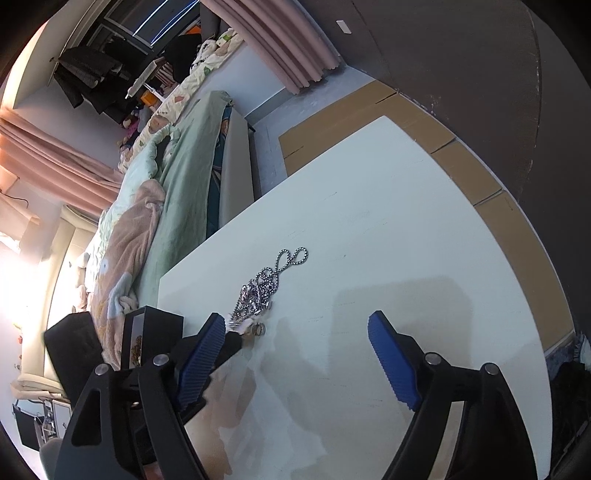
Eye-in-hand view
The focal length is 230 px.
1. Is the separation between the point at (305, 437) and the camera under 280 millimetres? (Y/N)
Y.
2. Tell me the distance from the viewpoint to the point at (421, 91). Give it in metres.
0.610 metres.
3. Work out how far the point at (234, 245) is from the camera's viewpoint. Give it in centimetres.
27.3 centimetres.
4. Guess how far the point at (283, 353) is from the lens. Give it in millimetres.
177 millimetres.
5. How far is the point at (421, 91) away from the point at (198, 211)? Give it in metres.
0.916 metres.
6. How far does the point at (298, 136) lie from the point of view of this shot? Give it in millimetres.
1126 millimetres.
